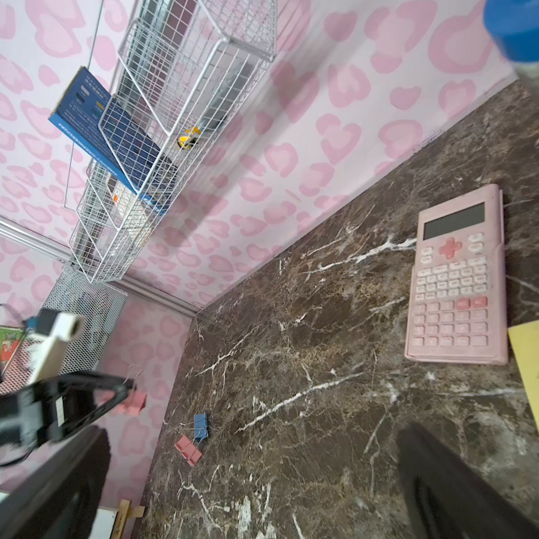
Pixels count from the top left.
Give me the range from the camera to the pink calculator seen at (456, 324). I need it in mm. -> 266
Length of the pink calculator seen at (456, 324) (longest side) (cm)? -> 16.1
